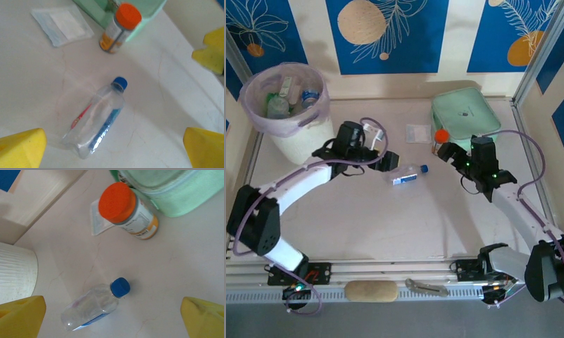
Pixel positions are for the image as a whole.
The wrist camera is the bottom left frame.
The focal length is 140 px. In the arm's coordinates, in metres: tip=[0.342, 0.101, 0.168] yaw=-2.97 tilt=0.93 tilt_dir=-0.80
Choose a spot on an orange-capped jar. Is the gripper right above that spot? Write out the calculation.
Orange-capped jar: at (127, 210)
Going straight down, the gripper lands at: (173, 296)
Error right in the image ≈ -0.018 m
Error up in the image ≈ 0.107 m
Image right, in the arm's axes = (cos(yaw), sin(yaw)) = (cos(-2.97), sin(-2.97)) = (-0.985, -0.171)
Image up, in the arm's axes = (-sin(yaw), cos(yaw)) = (0.171, -0.985)
Move = error right × image right + error up × image up = -0.018 × (-0.985, -0.171) + 0.107 × (0.171, -0.985) = (0.036, -0.102) m
New position = tip + move = (0.342, 0.101) + (0.036, -0.102) = (0.378, -0.001) m
Length of the move = √(0.036² + (-0.102)²) = 0.108 m
Lined up (within 0.02 m)? 0.108 ≥ 0.02, so no
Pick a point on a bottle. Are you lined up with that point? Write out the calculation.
Bottle: at (93, 305)
Going straight down, the gripper lands at: (173, 296)
Error right in the image ≈ -0.127 m
Error up in the image ≈ -0.018 m
Image right, in the arm's axes = (cos(yaw), sin(yaw)) = (cos(-2.97), sin(-2.97)) = (-0.985, -0.171)
Image up, in the arm's axes = (-sin(yaw), cos(yaw)) = (0.171, -0.985)
Move = error right × image right + error up × image up = -0.127 × (-0.985, -0.171) + (-0.018) × (0.171, -0.985) = (0.122, 0.039) m
New position = tip + move = (0.342, 0.101) + (0.122, 0.039) = (0.464, 0.140) m
Length of the move = √(0.122² + 0.039²) = 0.128 m
Lined up (within 0.02 m)? 0.128 ≥ 0.02, so no
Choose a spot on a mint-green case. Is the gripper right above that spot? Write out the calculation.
Mint-green case: at (168, 191)
Going straight down, the gripper lands at: (173, 296)
Error right in the image ≈ 0.029 m (as if seen from straight overhead; perspective puts the point's pixel left of the landing spot)
Error up in the image ≈ 0.123 m
Image right, in the arm's axes = (cos(yaw), sin(yaw)) = (cos(-2.97), sin(-2.97)) = (-0.985, -0.171)
Image up, in the arm's axes = (-sin(yaw), cos(yaw)) = (0.171, -0.985)
Move = error right × image right + error up × image up = 0.029 × (-0.985, -0.171) + 0.123 × (0.171, -0.985) = (-0.008, -0.126) m
New position = tip + move = (0.342, 0.101) + (-0.008, -0.126) = (0.334, -0.025) m
Length of the move = √((-0.008)² + (-0.126)²) = 0.126 m
Lined up (within 0.02 m)? 0.126 ≥ 0.02, so no
